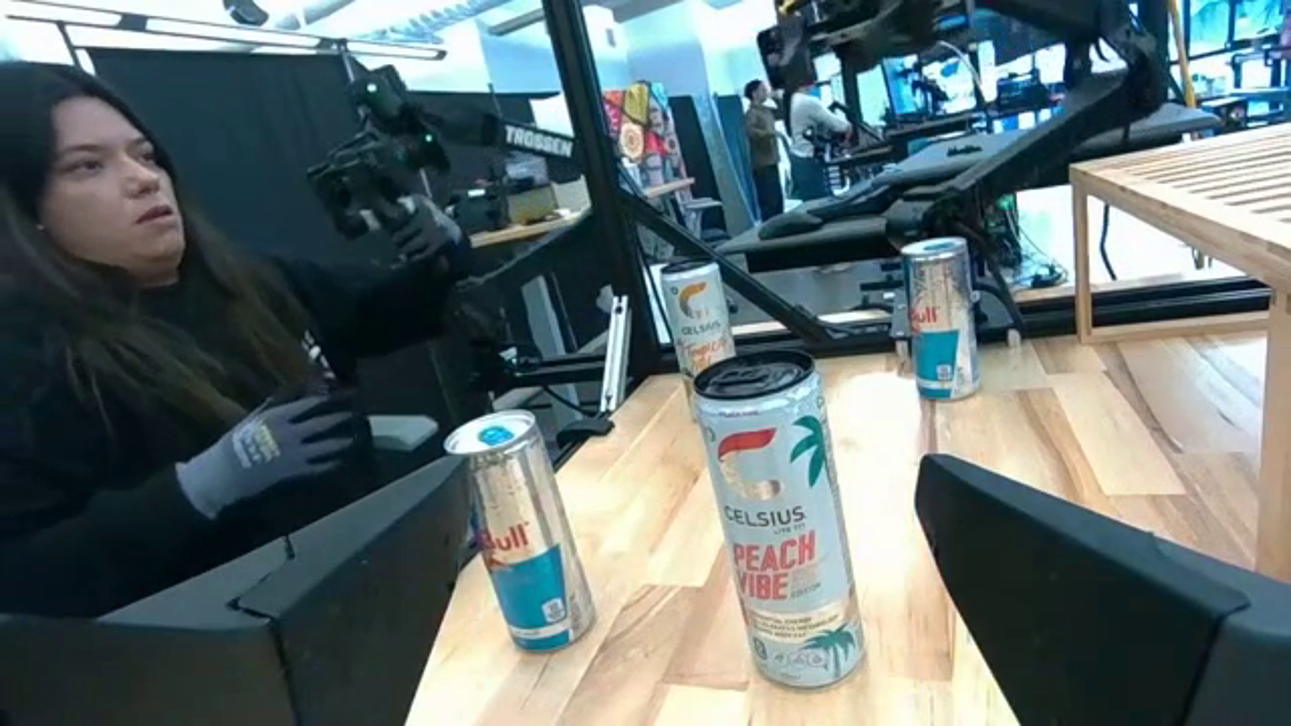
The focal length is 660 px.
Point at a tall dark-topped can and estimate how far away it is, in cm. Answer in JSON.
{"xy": [759, 392], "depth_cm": 27.1}
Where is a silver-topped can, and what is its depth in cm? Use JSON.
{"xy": [521, 525], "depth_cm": 36.1}
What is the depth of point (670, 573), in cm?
43.1
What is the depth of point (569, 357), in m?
0.914
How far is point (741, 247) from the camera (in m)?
1.270
